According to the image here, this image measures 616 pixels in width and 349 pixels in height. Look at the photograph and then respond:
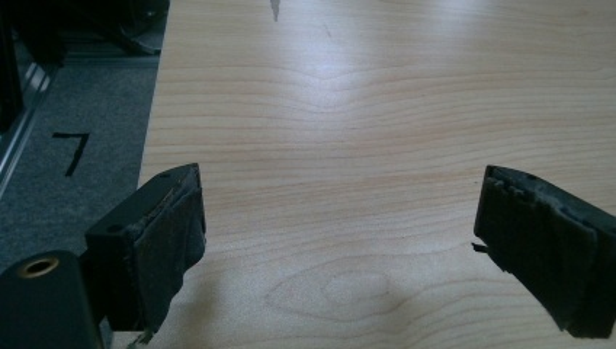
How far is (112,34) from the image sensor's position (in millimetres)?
1138

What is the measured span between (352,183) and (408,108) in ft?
0.22

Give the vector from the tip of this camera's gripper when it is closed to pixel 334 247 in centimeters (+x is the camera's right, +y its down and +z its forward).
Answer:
(0.1, 2.0, 0.7)

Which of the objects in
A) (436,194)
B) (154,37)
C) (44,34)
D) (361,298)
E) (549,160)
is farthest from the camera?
(154,37)

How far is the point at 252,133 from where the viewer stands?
0.15m

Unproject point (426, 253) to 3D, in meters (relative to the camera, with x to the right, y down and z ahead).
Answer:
(0.046, 0.031, 0.124)

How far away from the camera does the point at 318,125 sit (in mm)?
159

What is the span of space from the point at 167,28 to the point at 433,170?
17.8 cm

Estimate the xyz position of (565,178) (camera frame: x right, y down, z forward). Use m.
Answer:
(0.132, 0.002, 0.160)

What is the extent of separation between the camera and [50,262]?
0.06 m

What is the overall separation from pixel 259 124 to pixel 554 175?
0.498 ft

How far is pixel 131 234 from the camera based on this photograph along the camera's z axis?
0.199ft

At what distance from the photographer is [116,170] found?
92.6cm

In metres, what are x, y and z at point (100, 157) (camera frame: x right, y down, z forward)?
(-0.626, -0.051, 0.945)

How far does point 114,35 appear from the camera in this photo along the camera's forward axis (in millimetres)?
1145

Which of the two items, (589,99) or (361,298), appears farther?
(589,99)

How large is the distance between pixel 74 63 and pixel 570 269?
4.951ft

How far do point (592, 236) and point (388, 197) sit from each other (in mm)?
80

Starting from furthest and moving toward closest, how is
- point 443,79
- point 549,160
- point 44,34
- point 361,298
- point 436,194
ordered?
1. point 44,34
2. point 443,79
3. point 549,160
4. point 436,194
5. point 361,298

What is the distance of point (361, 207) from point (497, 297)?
60 mm

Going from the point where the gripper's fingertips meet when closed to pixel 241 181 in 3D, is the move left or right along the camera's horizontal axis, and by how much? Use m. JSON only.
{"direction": "left", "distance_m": 0.037}

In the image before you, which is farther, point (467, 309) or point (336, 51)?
point (336, 51)

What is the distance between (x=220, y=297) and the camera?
0.10 metres

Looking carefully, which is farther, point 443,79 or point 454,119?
point 443,79

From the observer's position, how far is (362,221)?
129mm

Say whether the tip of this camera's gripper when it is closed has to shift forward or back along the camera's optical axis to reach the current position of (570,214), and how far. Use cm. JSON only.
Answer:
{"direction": "back", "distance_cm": 4.8}

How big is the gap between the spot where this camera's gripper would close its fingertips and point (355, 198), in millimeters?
24
